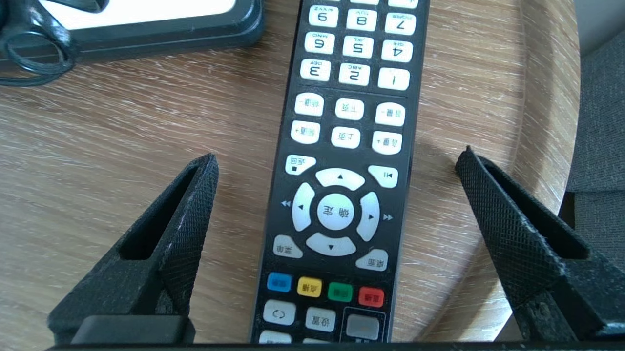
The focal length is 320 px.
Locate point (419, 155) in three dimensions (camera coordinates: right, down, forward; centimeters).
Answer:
(5.0, -1.0, 14.9)

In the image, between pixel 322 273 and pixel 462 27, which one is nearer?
pixel 322 273

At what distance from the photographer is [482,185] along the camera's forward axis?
10.2 centimetres

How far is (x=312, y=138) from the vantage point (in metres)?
0.122

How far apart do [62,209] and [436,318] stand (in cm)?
18.6

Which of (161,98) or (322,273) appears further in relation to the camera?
(161,98)

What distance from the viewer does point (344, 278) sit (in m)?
0.115

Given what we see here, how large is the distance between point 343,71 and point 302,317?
95mm

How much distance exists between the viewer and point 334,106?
0.402 feet

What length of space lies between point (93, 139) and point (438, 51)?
0.586 ft

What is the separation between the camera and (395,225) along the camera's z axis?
0.380 ft

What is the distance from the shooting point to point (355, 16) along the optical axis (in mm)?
126

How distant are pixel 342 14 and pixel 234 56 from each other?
58 millimetres

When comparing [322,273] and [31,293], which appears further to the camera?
[31,293]

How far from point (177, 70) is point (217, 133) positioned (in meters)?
0.038

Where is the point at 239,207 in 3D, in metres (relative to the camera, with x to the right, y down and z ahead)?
(-0.035, 0.015, 0.149)

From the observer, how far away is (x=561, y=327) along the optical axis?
6.6 centimetres

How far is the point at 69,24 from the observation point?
0.425 ft

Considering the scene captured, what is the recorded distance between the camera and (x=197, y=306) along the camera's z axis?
0.141 metres

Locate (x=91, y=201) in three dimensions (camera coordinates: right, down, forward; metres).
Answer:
(-0.112, 0.013, 0.156)

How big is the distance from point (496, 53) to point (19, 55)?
0.209 metres
